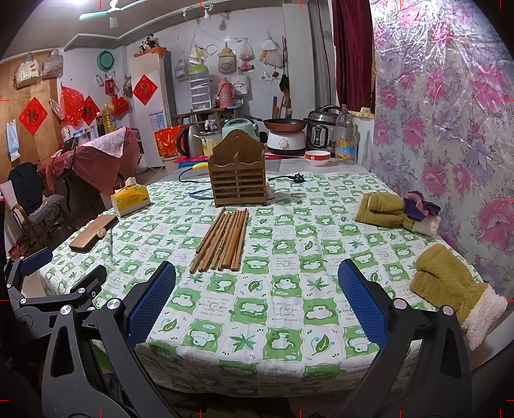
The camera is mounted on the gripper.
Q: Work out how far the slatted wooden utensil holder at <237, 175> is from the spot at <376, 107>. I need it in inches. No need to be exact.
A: 26
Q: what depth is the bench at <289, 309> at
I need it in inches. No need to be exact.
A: 9
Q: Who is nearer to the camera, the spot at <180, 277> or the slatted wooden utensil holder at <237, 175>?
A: spot at <180, 277>
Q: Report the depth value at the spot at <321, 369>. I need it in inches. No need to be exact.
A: 6
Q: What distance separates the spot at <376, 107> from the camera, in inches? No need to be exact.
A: 25
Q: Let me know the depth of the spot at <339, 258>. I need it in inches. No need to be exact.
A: 12
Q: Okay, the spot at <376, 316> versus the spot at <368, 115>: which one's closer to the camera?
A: spot at <376, 316>
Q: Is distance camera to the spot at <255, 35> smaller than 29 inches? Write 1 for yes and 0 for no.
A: 0
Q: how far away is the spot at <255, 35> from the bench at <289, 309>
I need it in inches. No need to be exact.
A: 112
